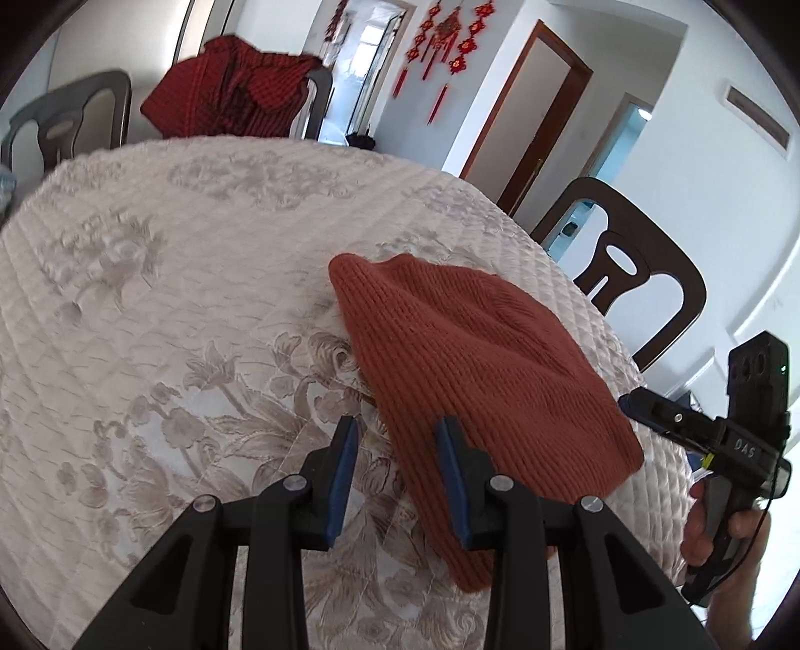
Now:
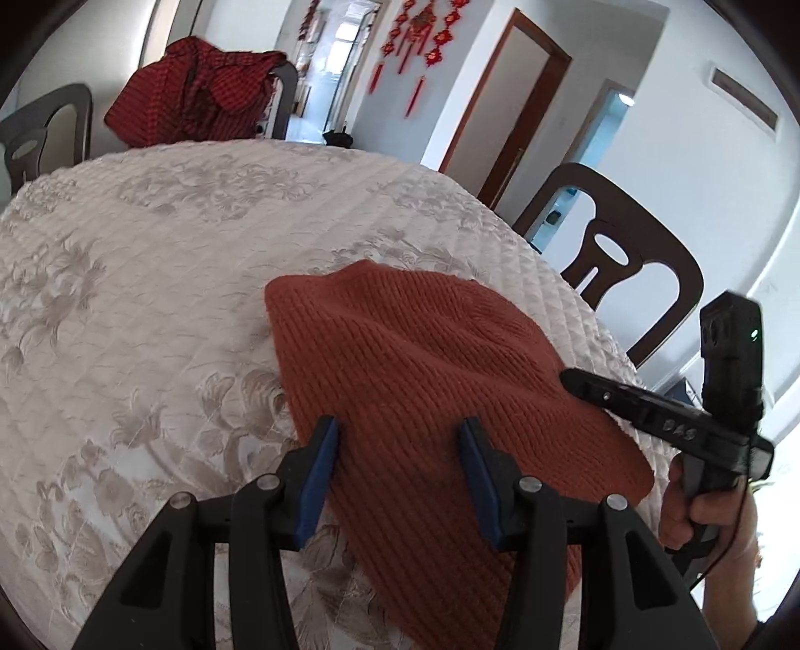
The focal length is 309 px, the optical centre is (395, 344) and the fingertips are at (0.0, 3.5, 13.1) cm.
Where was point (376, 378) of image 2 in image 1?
[423, 344]
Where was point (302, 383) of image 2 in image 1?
[366, 340]
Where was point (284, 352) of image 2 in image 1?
[349, 313]
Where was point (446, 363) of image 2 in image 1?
[474, 338]
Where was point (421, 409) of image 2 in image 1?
[457, 370]
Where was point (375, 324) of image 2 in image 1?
[419, 302]
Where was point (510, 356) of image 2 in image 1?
[524, 337]
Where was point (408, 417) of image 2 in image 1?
[448, 375]
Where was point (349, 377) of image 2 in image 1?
[406, 336]
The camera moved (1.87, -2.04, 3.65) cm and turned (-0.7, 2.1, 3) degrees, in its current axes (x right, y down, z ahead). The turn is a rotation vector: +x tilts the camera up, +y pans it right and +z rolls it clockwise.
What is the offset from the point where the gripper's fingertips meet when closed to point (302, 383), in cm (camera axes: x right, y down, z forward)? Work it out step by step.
In image 1: (366, 340)
Lens distortion: small
With the camera's turn undone = (366, 340) rotated by (0.7, -2.1, -3) degrees = (354, 338)
Shift in x = 354 - 302 = 52 px
Pixels from centre = 354 - 395 = -41 px
Depth = (focal length × move right - pixels from centre × move ahead) / shift = (309 × 1.87 - (-41) × 3.65) / 52 = (577.83 - (-149.65)) / 52 = 727.48 / 52 = 14.0 cm
Right of the camera ≈ -4.3 cm
Down from the camera ≈ 1.9 cm
From the fingertips = (right, down, depth) - fingertips = (-4.3, 1.9, 14.0) - (0.0, 3.5, 13.1) = (-4.3, -1.6, 0.9) cm
If I closed now, would that point be between the fingertips? maybe
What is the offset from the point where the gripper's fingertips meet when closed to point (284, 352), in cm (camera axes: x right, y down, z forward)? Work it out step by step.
In image 1: (349, 313)
Lens distortion: too large to triangulate
Estimated depth ≈ 13.9 cm
Right of the camera ≈ -5.2 cm
Down from the camera ≈ 0.4 cm
From the fingertips = (right, down, depth) - fingertips = (-5.2, 0.4, 13.9) - (0.0, 3.5, 13.1) = (-5.2, -3.1, 0.8) cm
If I closed now, would that point be between the fingertips? no
